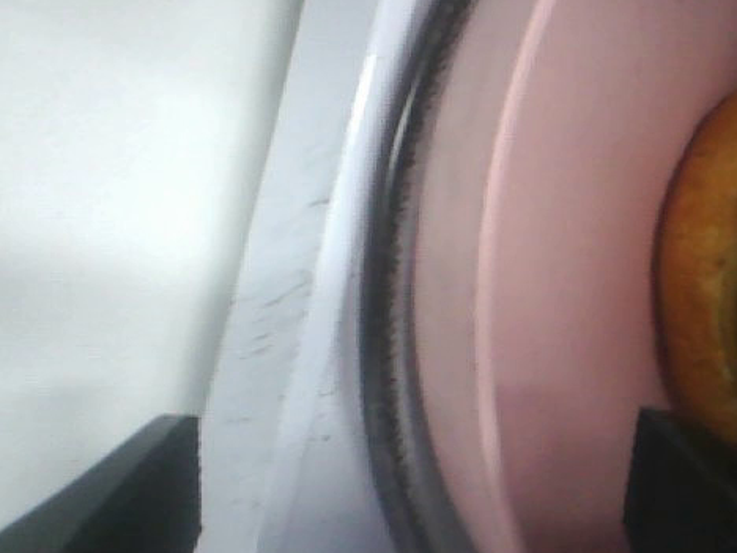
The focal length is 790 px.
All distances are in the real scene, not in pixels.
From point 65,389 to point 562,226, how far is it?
0.116 meters

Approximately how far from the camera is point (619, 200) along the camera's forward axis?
0.188 meters

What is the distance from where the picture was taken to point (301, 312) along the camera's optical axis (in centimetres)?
15.0

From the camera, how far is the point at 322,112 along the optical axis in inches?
6.01

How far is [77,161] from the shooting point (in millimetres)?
167

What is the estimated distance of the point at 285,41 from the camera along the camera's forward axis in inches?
7.35

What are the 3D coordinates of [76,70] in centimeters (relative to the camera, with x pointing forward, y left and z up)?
(16.3, 5.9, 4.2)

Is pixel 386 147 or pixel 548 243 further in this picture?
pixel 548 243

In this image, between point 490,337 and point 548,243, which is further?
point 548,243

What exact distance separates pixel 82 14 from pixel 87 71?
1.1 cm

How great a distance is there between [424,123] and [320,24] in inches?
1.42

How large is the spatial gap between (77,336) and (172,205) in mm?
35

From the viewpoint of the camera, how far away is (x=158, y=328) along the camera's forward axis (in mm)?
183

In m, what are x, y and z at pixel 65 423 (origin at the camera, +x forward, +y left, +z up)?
(0.177, 0.066, -0.032)

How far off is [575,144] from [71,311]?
116mm

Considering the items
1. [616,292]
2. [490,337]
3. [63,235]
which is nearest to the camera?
[490,337]

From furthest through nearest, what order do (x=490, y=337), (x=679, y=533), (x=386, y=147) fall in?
(x=386, y=147)
(x=490, y=337)
(x=679, y=533)

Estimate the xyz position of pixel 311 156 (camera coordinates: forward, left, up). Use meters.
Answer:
(0.153, 0.011, 0.023)

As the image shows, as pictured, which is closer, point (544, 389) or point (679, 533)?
point (679, 533)

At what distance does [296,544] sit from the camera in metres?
0.159

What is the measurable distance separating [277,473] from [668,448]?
0.077 m

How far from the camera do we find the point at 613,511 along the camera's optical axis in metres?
0.195

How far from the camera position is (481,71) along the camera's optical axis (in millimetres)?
123
